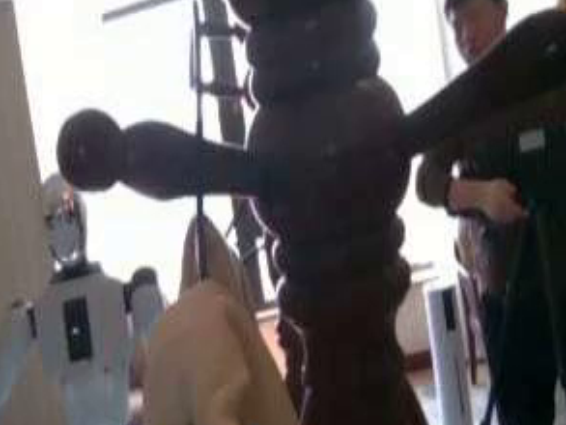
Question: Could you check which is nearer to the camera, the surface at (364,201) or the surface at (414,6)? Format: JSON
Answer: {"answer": "surface at (364,201)"}

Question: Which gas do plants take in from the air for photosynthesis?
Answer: Carbon dioxide

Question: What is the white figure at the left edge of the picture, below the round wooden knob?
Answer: It looks like a white humanoid robot with a shiny head.

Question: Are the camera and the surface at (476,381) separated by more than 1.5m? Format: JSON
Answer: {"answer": true}

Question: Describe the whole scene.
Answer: A dark, turned wooden stand with pegs fills the middle of the view, with a light tan cloth hanging from it. A white humanoid robot is on the left and a person in dark clothes stands on the right. Bright light comes from the windows behind them.

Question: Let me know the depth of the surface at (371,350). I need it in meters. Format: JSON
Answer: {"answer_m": 0.36}

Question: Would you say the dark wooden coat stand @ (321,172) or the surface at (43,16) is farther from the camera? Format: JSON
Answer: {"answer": "surface at (43,16)"}

